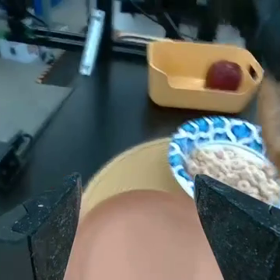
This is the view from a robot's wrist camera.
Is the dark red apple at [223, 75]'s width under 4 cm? No.
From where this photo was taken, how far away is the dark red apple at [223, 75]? Roughly 45 cm from the viewpoint.
